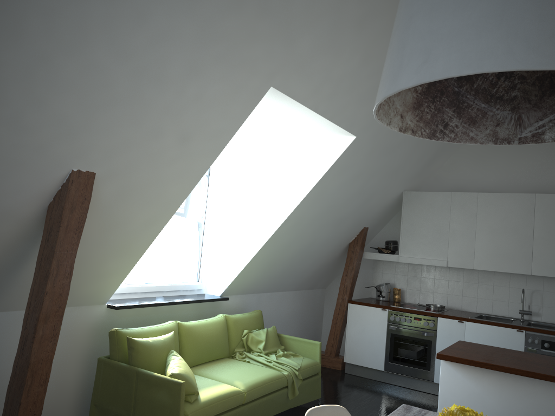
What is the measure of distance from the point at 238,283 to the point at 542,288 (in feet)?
11.6

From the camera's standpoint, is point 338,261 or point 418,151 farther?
point 338,261

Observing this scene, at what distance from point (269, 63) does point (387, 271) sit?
4.32 m

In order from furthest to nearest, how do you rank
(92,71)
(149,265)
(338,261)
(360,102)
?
1. (149,265)
2. (338,261)
3. (360,102)
4. (92,71)

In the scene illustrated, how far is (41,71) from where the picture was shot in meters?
2.16

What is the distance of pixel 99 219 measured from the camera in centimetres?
308

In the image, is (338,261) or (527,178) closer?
(527,178)

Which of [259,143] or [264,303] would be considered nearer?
[259,143]

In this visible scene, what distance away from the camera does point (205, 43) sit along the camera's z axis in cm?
261

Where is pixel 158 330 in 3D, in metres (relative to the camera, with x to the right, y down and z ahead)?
(-0.95, 0.98, 3.85)

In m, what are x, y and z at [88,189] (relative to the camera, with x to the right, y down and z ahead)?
(-1.09, -0.11, 2.76)

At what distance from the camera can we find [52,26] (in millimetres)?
2053

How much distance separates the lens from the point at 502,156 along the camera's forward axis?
19.7 ft

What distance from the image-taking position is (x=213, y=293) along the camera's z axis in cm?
507

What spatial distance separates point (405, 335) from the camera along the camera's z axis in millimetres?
5665

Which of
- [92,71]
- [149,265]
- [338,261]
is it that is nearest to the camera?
[92,71]

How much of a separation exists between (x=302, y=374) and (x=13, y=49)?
3.55 meters

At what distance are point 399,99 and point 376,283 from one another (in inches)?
214

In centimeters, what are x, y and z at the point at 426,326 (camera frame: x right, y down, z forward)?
(172, 137, 555)

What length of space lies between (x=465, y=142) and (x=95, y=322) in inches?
124

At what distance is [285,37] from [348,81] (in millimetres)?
899

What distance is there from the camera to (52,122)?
7.82ft

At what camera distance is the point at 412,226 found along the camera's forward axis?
605 cm
